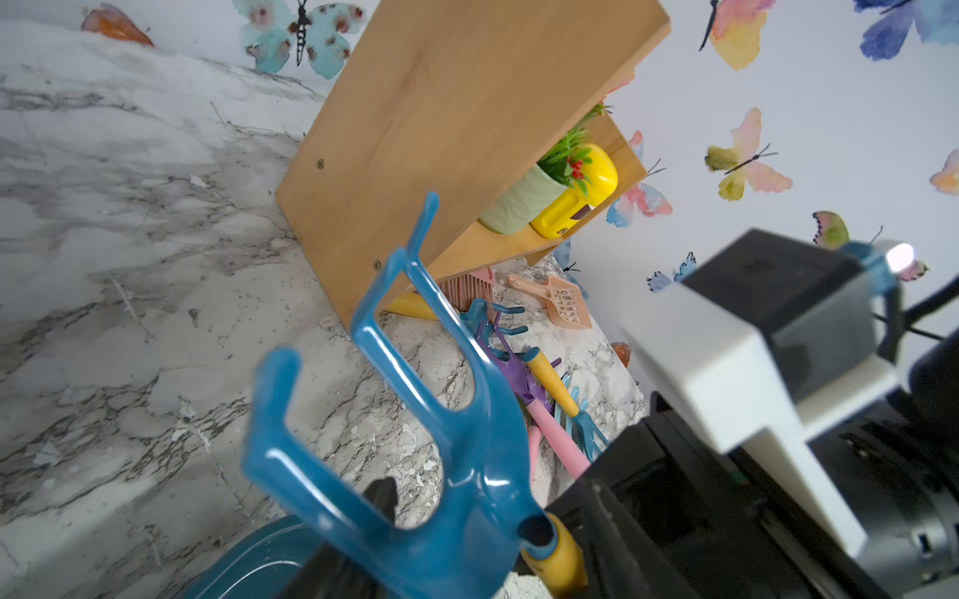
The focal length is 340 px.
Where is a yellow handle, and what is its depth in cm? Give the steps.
Location: (541, 369)
Opposite edges: (528, 351), (577, 414)
Apparent size = √((577 − 528)² + (414 − 351)²) = 80 px
Actual size ≈ 10.8 cm
Depth = focal length × actual size ÷ apparent size = 340 × 10.8 ÷ 80 = 45.9 cm
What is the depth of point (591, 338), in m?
0.632
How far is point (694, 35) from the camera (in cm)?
53.6
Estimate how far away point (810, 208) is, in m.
0.531
